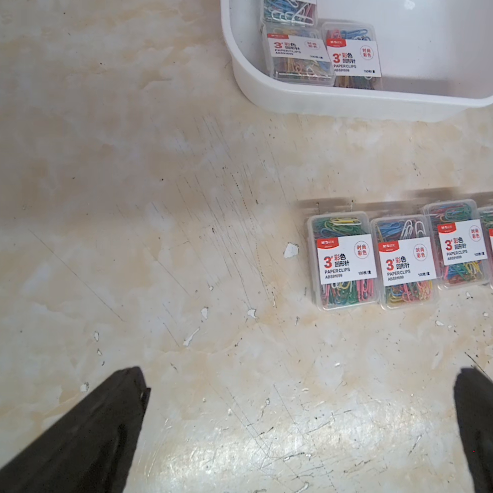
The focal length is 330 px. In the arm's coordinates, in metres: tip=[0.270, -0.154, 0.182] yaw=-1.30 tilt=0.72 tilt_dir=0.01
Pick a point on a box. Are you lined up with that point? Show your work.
Box: pixel (405, 37)
Spot straight below the gripper: (242, 323)
Offset right in the picture: about 0.153 m
Offset up in the picture: about 0.251 m
Picture right, in the arm's axes = (cos(yaw), sin(yaw)) = (cos(-1.30), sin(-1.30)) = (0.267, -0.964)
Picture up, in the arm's axes = (-sin(yaw), cos(yaw)) = (0.964, 0.267)
Move = offset right * picture right + offset up * picture up = 0.153 * (0.267, -0.964) + 0.251 * (0.964, 0.267) = (0.283, -0.080) m
Goal = tip + move = (0.270, -0.154) + (0.283, -0.080) = (0.553, -0.234) m
Distance to move = sqrt(0.283^2 + (-0.080)^2) = 0.294 m
Lined up (within 0.02 m)? 0.294 >= 0.02, so no
